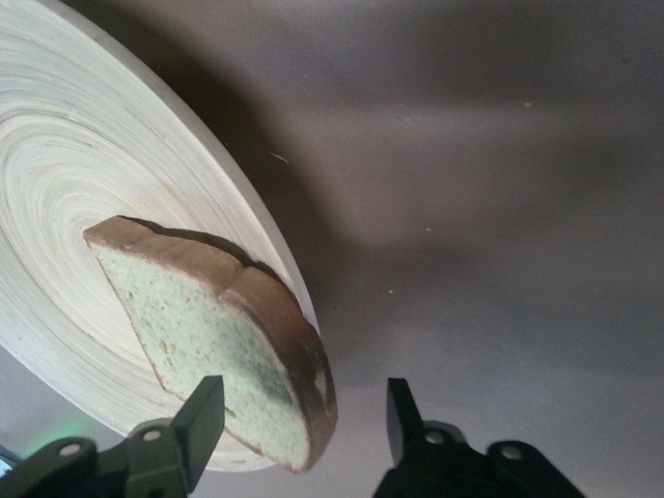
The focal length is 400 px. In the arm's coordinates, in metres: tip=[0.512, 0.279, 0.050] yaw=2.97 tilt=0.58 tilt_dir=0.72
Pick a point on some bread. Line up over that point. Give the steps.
Bread: pixel (211, 315)
Spot straight below the gripper: (308, 396)
Offset right in the image ≈ -0.043 m
Offset up in the image ≈ 0.028 m
Image right, in the arm's axes = (cos(yaw), sin(yaw)) = (cos(2.97), sin(2.97)) = (-0.985, 0.171)
Image up, in the arm's axes = (-sin(yaw), cos(yaw)) = (-0.171, -0.985)
Move = offset right * image right + offset up * image up = -0.043 * (-0.985, 0.171) + 0.028 * (-0.171, -0.985) = (0.038, -0.035) m
Goal = tip + move = (0.512, 0.279) + (0.038, -0.035) = (0.550, 0.244) m
Distance to move = sqrt(0.038^2 + (-0.035)^2) = 0.052 m
Already lined up (within 0.02 m)? 0.052 >= 0.02, so no
